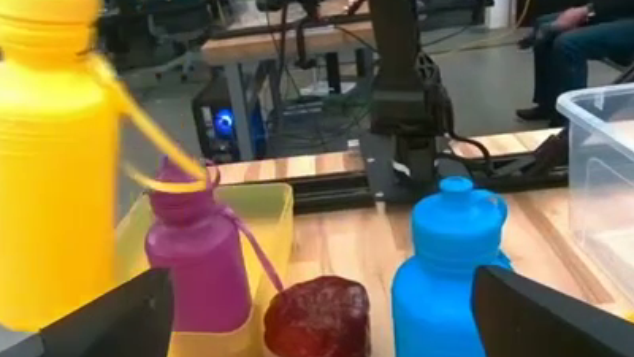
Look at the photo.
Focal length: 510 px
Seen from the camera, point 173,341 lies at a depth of 39.0 cm.
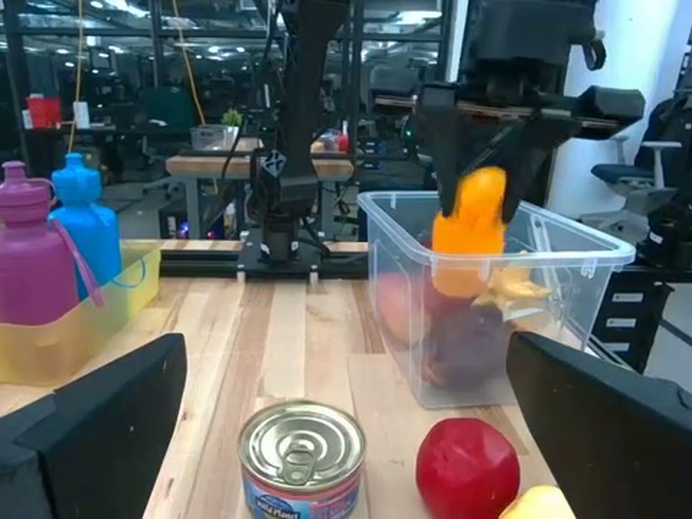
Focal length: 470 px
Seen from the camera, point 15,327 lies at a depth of 38.9 cm.
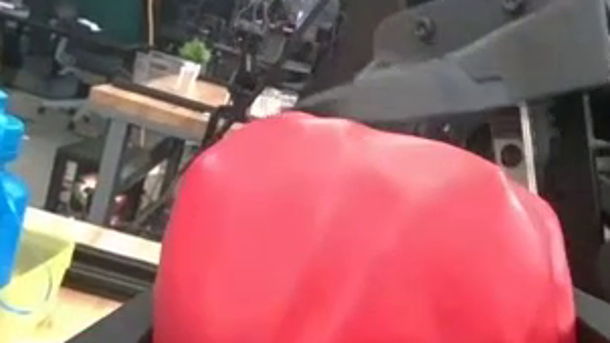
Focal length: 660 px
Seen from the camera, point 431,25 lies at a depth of 16.6 cm.
